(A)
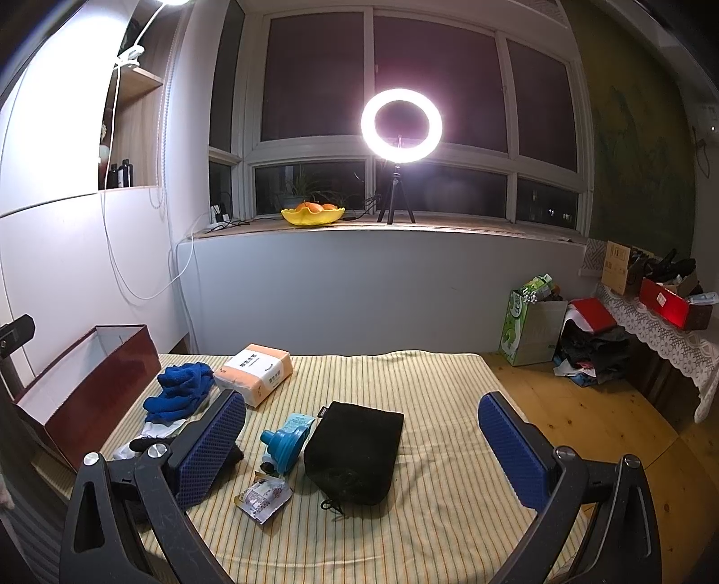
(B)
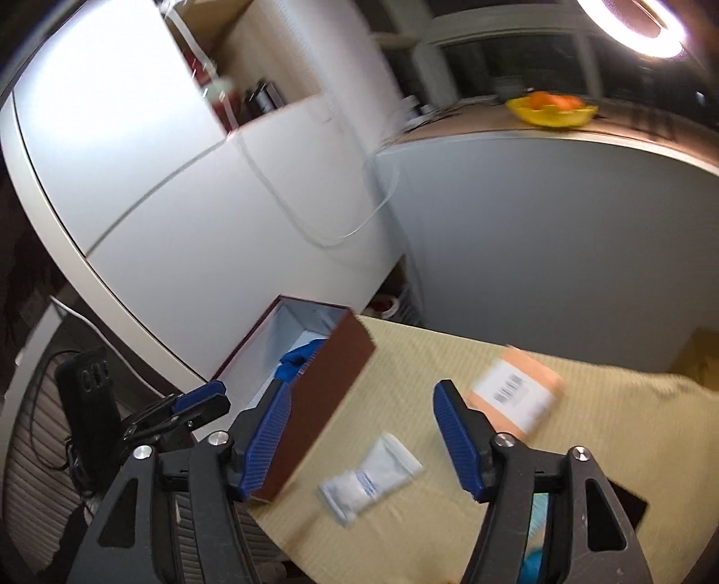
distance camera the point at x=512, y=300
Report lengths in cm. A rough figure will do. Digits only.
72
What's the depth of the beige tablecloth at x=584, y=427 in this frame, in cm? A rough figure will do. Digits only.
23
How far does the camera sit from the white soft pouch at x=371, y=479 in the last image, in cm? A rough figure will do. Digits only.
30
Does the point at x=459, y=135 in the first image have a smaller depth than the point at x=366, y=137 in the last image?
no
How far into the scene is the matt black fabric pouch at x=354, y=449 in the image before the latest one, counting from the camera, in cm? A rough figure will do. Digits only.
29
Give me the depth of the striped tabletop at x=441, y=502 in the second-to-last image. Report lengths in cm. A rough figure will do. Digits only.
24
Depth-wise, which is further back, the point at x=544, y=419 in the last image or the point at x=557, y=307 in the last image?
point at x=557, y=307 in the last image
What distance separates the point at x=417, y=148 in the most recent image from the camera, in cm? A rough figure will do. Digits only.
56
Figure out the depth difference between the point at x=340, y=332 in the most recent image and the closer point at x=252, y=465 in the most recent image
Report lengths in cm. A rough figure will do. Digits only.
32
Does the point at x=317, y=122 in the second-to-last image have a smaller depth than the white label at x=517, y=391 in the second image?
no
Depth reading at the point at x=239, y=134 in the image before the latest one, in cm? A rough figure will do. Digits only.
120
